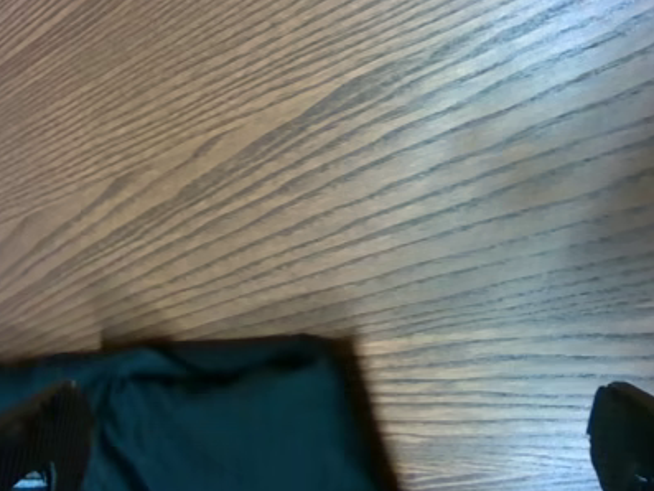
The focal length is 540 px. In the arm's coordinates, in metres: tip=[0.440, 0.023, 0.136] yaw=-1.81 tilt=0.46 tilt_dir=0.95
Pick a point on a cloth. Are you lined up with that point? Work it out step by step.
Cloth: at (233, 435)
Going straight down, the gripper lands at: (487, 217)
Offset right in the image ≈ -0.125 m
Offset up in the image ≈ -0.136 m
Image right, in the arm's axes = (cos(yaw), sin(yaw)) = (cos(-1.81), sin(-1.81)) = (-0.237, -0.972)
Image up, in the arm's axes = (-sin(yaw), cos(yaw)) = (0.972, -0.237)
Move = offset right * image right + offset up * image up = -0.125 * (-0.237, -0.972) + (-0.136) * (0.972, -0.237) = (-0.103, 0.154) m
New position = tip + move = (0.440, 0.023) + (-0.103, 0.154) = (0.337, 0.177) m
Length of the move = sqrt((-0.103)^2 + 0.154^2) = 0.185 m
Lined up (within 0.02 m)? 0.185 >= 0.02, so no
